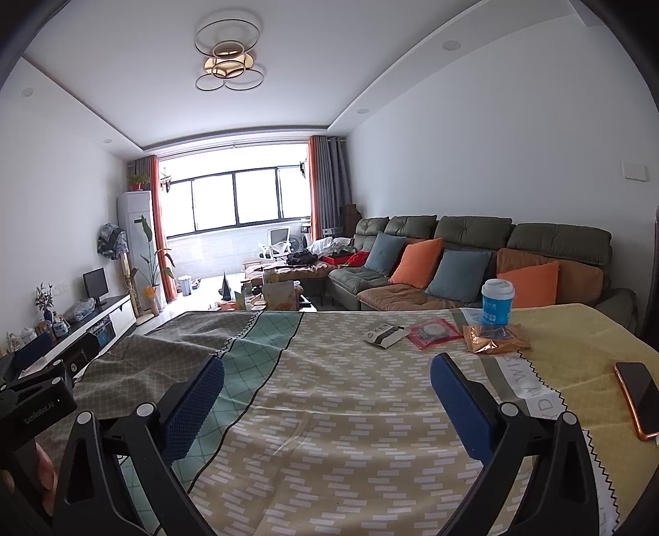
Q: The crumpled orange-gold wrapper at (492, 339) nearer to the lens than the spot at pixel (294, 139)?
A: yes
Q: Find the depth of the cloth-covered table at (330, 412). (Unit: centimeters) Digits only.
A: 22.6
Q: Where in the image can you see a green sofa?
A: (473, 233)
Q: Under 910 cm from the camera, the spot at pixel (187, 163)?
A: yes
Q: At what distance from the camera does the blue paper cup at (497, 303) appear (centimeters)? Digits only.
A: 32.9
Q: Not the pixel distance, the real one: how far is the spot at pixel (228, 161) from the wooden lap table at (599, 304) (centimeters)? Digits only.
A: no wooden lap table visible
